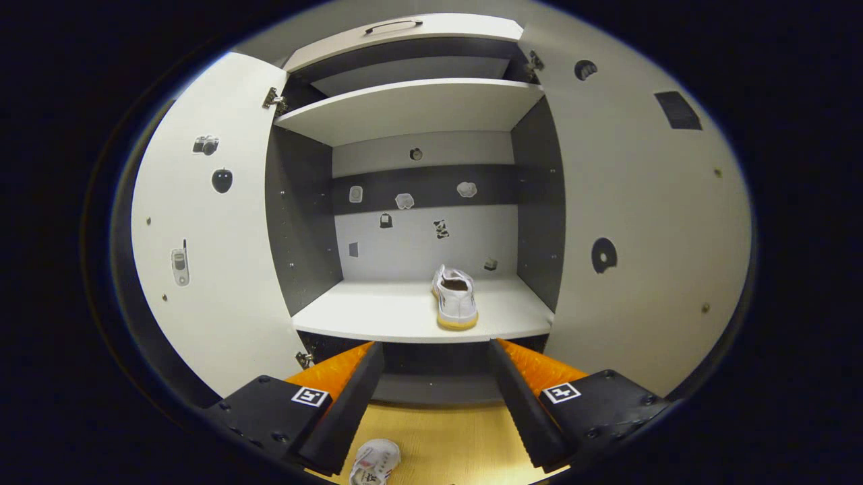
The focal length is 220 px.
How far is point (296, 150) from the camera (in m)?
0.36
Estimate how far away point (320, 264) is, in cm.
47.9
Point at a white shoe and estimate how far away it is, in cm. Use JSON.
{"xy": [462, 317], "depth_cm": 30.5}
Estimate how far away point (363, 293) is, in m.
0.48
